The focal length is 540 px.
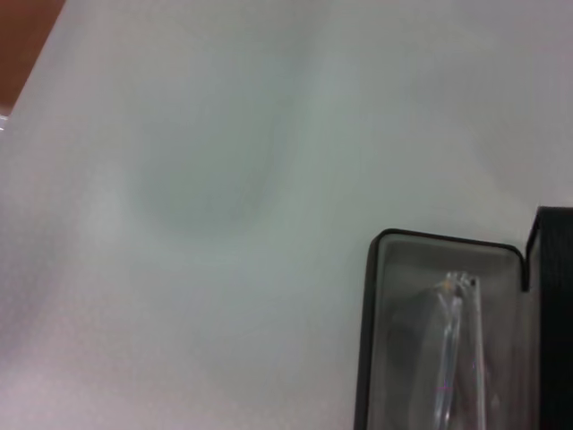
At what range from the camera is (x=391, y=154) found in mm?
260

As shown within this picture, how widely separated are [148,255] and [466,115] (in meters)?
0.167

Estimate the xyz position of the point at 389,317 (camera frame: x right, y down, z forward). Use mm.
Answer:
(42, 43, 233)

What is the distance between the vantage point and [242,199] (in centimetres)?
24.4

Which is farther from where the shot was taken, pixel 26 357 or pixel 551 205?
pixel 551 205

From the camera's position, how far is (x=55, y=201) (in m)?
0.233

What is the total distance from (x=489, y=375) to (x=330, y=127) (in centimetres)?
13.0

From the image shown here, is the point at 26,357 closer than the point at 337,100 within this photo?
Yes

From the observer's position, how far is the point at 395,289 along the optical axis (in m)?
0.236

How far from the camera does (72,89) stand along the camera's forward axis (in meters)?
0.247

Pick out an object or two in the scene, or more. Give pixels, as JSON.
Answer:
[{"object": "clear glasses", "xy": [457, 354]}]

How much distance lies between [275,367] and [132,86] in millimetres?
142

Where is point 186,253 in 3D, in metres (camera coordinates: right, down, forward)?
(-0.046, 0.016, 0.234)

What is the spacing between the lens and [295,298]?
235 millimetres

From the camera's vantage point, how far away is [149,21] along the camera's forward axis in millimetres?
261

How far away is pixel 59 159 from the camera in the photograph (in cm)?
23.8

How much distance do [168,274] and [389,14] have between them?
172 mm
